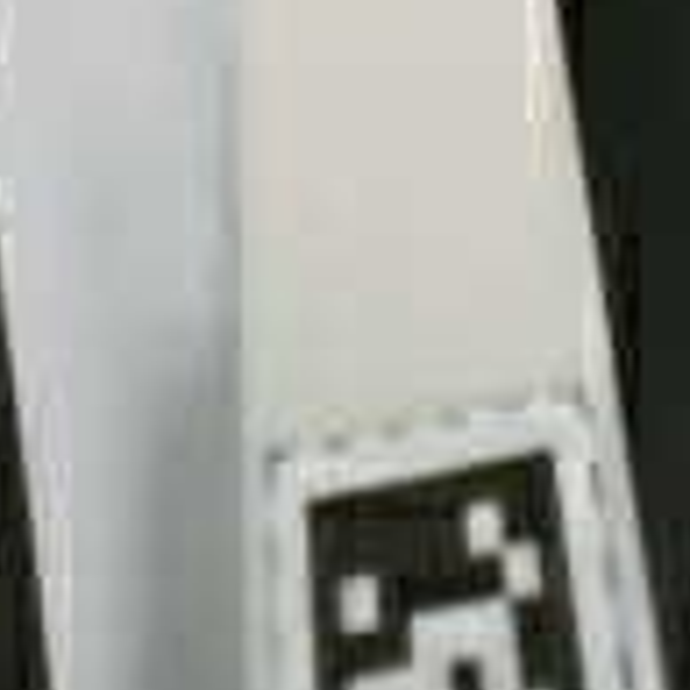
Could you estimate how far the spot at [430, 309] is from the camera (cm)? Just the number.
8.4
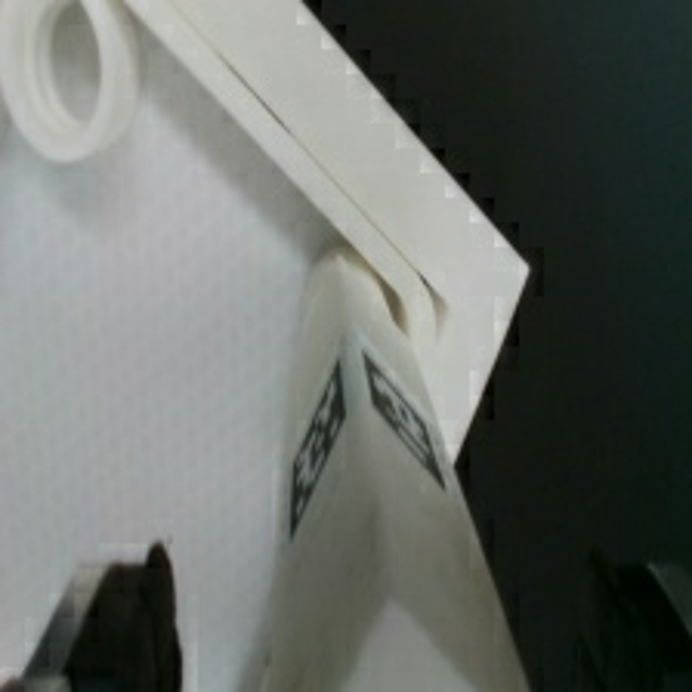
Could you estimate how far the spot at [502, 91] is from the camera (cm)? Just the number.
18.8
